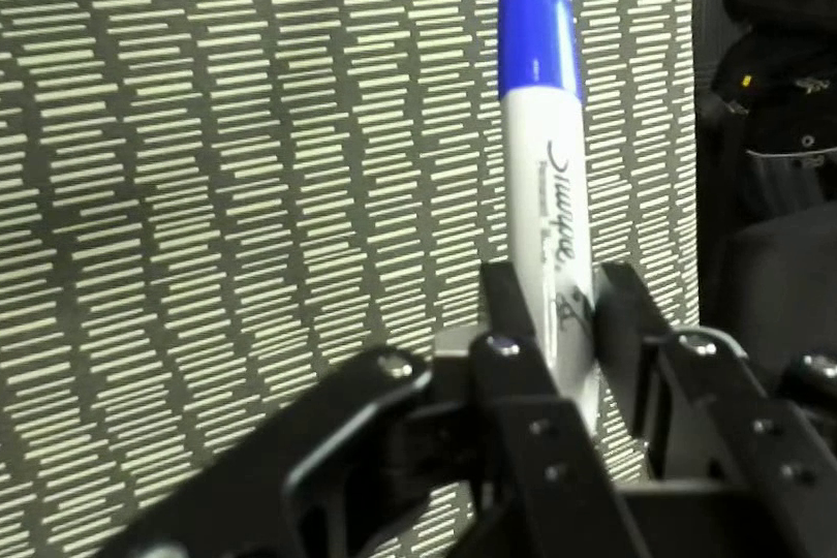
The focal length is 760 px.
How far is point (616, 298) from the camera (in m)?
0.15
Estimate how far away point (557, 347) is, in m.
0.16
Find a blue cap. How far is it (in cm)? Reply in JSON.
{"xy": [540, 20], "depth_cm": 19.2}
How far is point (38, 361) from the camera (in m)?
0.32
